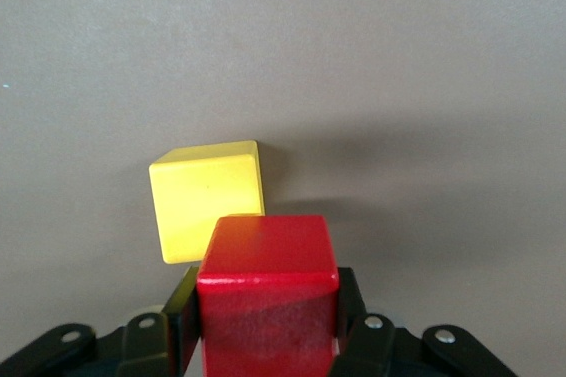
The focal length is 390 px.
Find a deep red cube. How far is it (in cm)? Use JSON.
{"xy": [267, 276], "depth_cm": 13.4}
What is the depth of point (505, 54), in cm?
23.2
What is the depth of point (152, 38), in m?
0.217
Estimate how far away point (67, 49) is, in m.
0.214
